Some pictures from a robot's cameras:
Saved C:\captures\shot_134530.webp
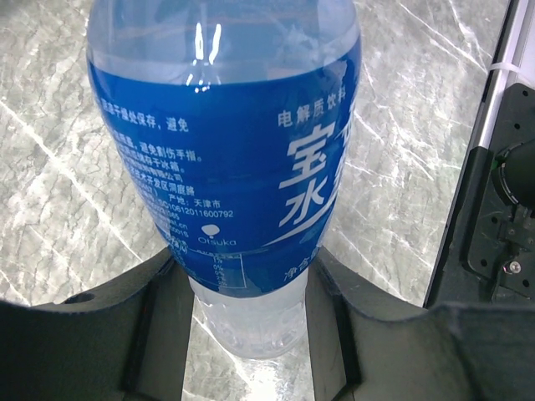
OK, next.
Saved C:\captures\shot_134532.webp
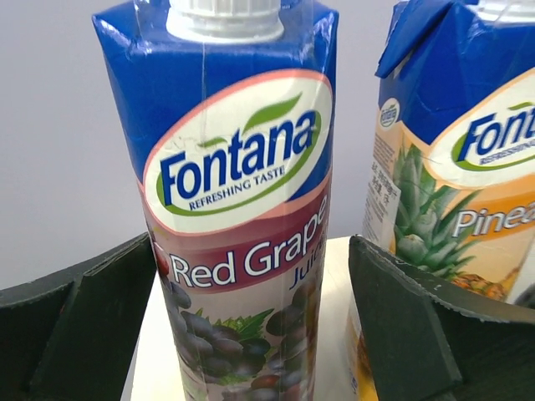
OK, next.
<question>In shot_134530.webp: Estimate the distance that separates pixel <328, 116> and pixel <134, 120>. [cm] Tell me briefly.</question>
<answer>The distance separating pixel <328, 116> and pixel <134, 120> is roughly 3.5 cm.</answer>
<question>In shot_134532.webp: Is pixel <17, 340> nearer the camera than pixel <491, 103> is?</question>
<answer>Yes.</answer>
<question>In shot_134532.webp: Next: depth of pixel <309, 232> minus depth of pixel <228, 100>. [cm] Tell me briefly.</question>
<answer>Behind pixel <228, 100>, at a greater camera distance, sits pixel <309, 232>, by 2.7 cm.</answer>
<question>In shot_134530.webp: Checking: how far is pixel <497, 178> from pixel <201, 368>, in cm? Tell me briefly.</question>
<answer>Pixel <497, 178> and pixel <201, 368> sit about 29.2 cm from each other.</answer>
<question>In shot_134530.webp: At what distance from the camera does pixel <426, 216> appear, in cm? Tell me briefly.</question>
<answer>Along the camera's viewing axis, pixel <426, 216> is 28.3 cm out.</answer>
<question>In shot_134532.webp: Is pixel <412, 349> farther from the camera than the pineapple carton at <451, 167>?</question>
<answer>No.</answer>
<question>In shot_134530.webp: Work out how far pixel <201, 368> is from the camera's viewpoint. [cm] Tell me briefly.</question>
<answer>The range from the camera to pixel <201, 368> is 22.9 cm.</answer>
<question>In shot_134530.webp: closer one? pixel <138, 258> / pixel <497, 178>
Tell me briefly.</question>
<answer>Comparing pixel <138, 258> and pixel <497, 178>, the smaller distance from the camera belongs to pixel <138, 258>.</answer>
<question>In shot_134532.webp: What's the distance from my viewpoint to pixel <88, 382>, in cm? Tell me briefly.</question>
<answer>The depth of pixel <88, 382> is 9.2 cm.</answer>
